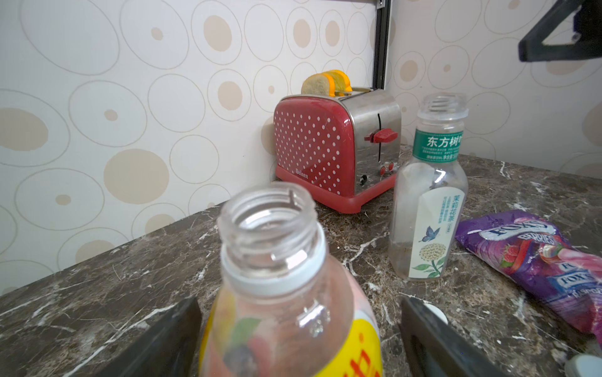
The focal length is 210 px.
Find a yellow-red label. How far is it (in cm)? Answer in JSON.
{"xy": [356, 362], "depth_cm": 5.9}
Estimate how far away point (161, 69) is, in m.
0.398
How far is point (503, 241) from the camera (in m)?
0.271
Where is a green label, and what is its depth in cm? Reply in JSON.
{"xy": [435, 147], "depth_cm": 20.3}
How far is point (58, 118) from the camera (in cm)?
33.4
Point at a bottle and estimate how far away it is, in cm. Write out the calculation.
Position in the image: (431, 182)
Edges: (419, 279), (443, 93)
Span in the image = √((443 - 419)² + (279 - 93)²) = 188 px
Physical span ≈ 20.1 cm
Depth = focal length · physical span / span in the image = 210 · 20.1 / 188 = 22.5 cm
